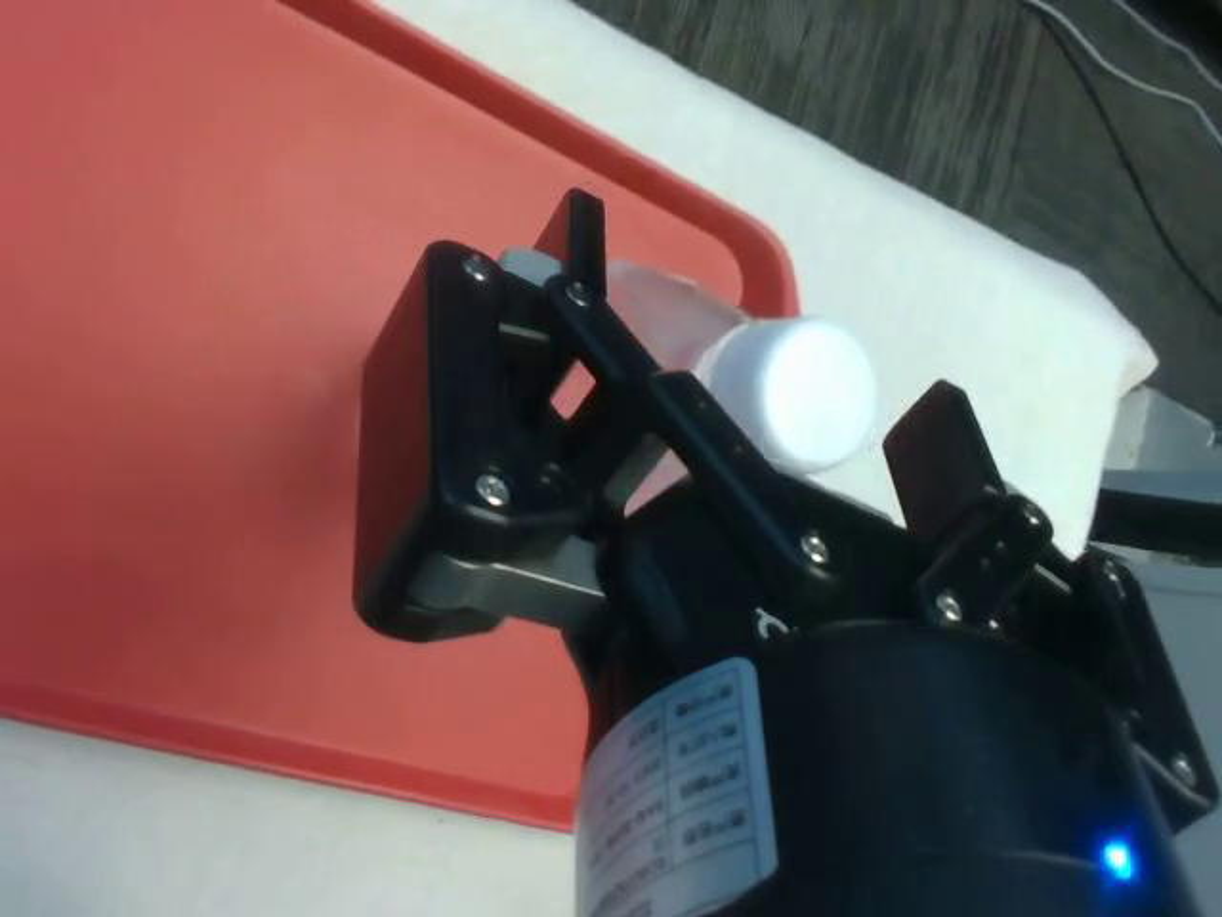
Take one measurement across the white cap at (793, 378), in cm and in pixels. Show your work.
Real size ≈ 3.4 cm
Opposite edges: (747, 325), (856, 450)
Size in the image = √((856 − 747)² + (450 − 325)²) = 166 px
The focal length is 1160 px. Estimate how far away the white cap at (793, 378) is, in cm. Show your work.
Depth = focal length × real size ÷ size in the image = 1160 × 3.4 ÷ 166 = 23.8 cm
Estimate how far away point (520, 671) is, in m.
0.450
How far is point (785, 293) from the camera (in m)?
0.486
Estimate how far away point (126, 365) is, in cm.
38.1
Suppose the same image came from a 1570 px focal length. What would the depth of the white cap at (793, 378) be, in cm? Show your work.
Depth = focal length × real size ÷ size in the image = 1570 × 3.4 ÷ 166 = 32.2 cm
